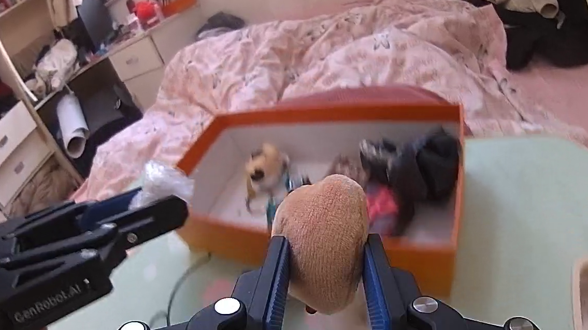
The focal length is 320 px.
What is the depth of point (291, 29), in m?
1.080
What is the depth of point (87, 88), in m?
1.768
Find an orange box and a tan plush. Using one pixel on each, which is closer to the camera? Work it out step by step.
Orange box: at (312, 134), depth ≈ 32.7 cm
Tan plush: at (324, 218), depth ≈ 11.1 cm
Compare the depths: 11.1 < 32.7
Closer to the camera: tan plush
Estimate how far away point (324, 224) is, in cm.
10.9
